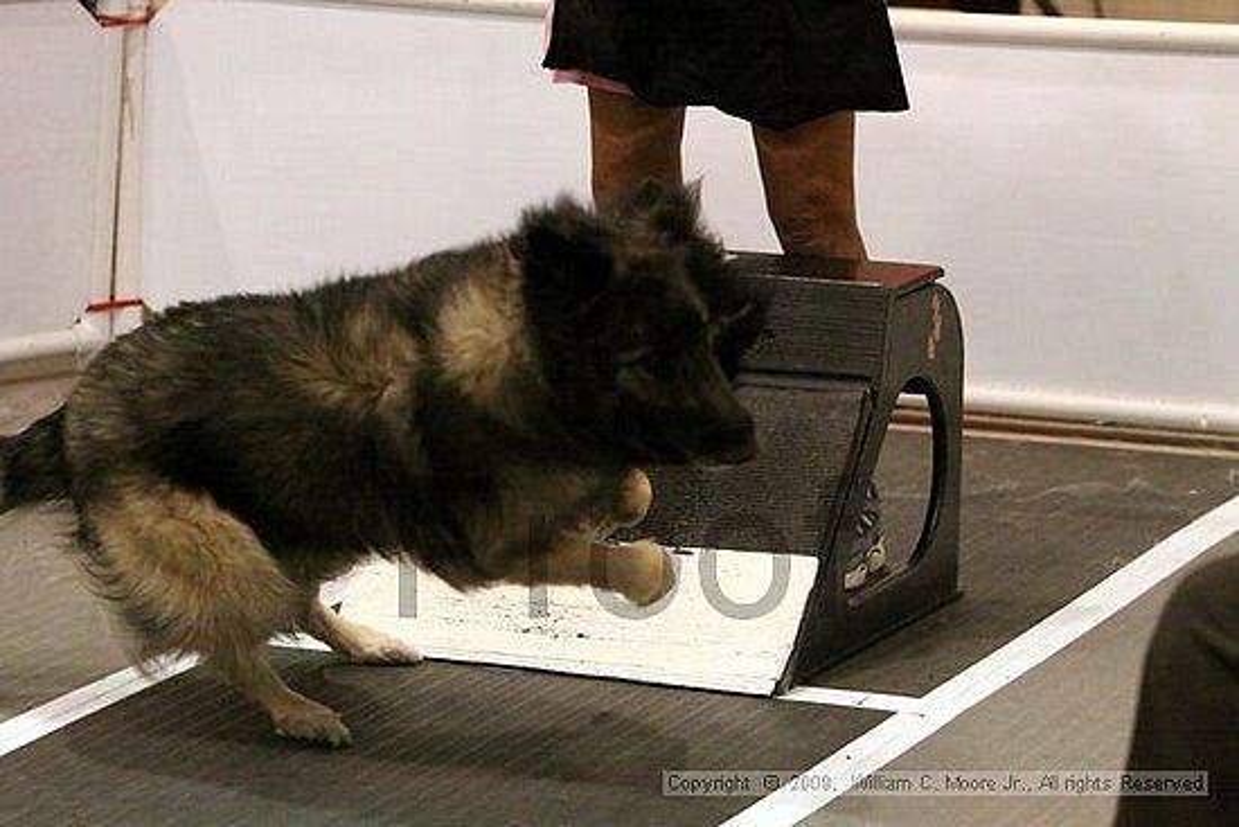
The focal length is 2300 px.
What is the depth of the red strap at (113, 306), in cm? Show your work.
Endpoints: (84, 308), (147, 306)
True size ≈ 17.7 cm
Apparent size = √((147 − 84)² + (308 − 306)²) = 63 px
Depth = focal length × true size ÷ apparent size = 2300 × 17.7 ÷ 63 = 646.2 cm
